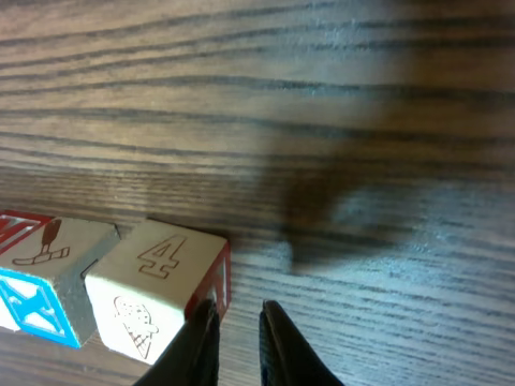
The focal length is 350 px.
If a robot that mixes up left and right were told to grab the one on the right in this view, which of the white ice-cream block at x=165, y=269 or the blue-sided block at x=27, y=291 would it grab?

The blue-sided block

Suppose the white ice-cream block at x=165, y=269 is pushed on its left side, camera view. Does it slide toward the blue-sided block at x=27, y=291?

No

